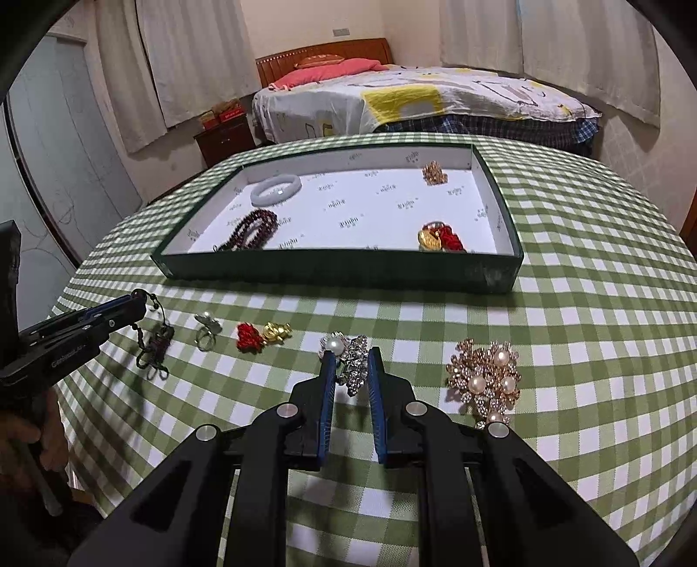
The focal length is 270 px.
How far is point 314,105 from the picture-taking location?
0.713 metres

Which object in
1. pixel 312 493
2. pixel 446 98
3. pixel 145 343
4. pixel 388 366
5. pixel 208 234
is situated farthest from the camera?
pixel 446 98

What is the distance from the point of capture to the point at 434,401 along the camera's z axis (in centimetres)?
12.9

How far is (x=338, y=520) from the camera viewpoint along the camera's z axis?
0.310 ft

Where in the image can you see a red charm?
[440,236]

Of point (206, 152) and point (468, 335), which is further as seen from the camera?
point (206, 152)

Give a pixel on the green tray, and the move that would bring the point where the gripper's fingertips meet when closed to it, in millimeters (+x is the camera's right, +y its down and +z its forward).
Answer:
(336, 271), offset (-12, -51, 55)

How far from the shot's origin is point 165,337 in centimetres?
18.9

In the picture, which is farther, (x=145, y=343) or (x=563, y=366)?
(x=145, y=343)

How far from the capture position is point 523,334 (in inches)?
5.60

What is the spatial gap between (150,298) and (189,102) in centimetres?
239.4

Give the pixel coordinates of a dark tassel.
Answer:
[157, 349]

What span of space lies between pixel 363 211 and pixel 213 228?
0.193 m

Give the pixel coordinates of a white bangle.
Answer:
(275, 190)

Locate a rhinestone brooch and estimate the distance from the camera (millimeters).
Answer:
(355, 367), 128 millimeters

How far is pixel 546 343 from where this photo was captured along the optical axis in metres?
0.134

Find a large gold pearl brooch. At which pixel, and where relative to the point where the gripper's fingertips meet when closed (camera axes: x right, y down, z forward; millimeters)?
(486,380), offset (68, 9, -8)

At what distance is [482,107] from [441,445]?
85.6 centimetres

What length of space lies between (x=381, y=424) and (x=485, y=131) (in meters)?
0.865

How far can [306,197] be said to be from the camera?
29.9 centimetres

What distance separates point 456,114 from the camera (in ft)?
1.831

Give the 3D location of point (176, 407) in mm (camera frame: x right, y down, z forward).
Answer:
(-124, 81, 147)

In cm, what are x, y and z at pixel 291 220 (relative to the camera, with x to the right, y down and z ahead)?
(-6.4, -7.6, 27.0)
